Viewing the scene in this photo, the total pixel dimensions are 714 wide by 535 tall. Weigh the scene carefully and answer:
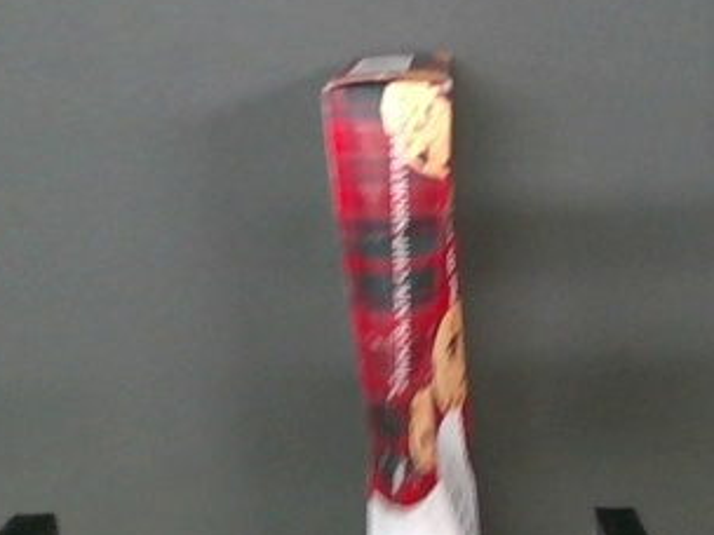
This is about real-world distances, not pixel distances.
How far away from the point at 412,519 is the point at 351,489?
90 mm

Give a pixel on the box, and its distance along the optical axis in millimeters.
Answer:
(416, 353), 297 millimeters

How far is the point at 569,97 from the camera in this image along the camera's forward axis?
360mm

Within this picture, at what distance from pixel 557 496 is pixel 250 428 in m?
0.140

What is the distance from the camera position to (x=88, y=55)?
0.357m

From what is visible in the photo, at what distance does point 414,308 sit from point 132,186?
143 millimetres

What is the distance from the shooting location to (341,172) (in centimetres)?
28.0

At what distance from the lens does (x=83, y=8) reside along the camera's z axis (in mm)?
352

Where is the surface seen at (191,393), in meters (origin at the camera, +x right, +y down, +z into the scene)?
(-0.071, 0.054, 0.397)

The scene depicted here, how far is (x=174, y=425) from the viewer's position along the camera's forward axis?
401 mm

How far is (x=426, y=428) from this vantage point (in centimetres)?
31.0

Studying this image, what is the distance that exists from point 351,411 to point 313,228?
83mm

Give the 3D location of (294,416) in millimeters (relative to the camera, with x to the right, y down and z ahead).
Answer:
(-27, 64, 400)

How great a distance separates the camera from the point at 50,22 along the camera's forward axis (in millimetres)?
353

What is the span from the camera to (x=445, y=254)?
29.6cm

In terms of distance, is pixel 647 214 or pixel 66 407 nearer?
pixel 647 214

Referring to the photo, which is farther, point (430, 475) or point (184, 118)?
point (184, 118)
